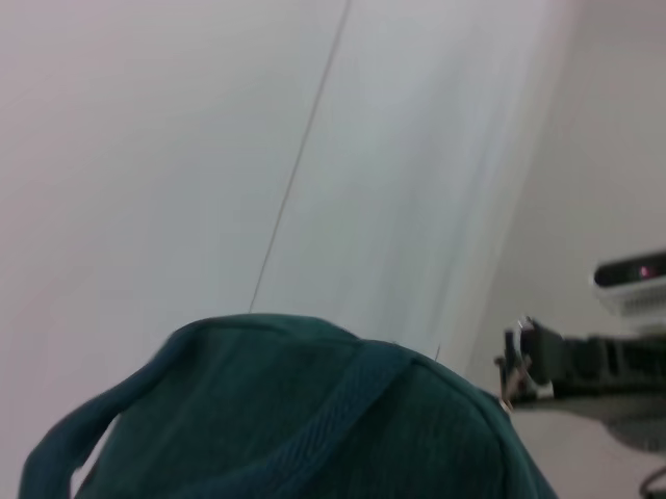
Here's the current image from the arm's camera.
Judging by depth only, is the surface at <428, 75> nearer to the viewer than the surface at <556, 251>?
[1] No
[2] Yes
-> [2] Yes
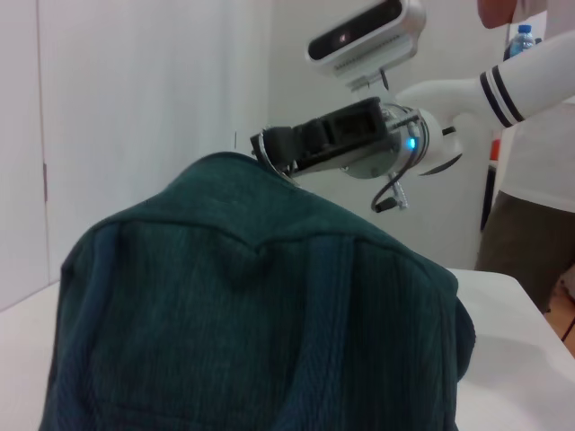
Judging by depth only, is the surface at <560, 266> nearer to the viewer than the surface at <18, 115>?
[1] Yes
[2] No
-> [2] No
